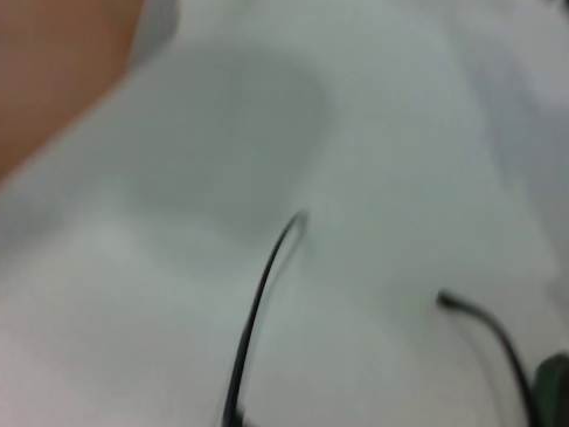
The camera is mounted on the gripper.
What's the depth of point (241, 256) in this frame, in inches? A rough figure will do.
The camera is 14in from point (241, 256).
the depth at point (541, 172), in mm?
About 486mm from the camera.
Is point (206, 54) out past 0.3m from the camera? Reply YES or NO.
YES
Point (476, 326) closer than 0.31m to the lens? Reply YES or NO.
NO
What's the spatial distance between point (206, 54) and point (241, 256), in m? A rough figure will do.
About 0.13m.
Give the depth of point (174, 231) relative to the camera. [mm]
Roughly 342mm.
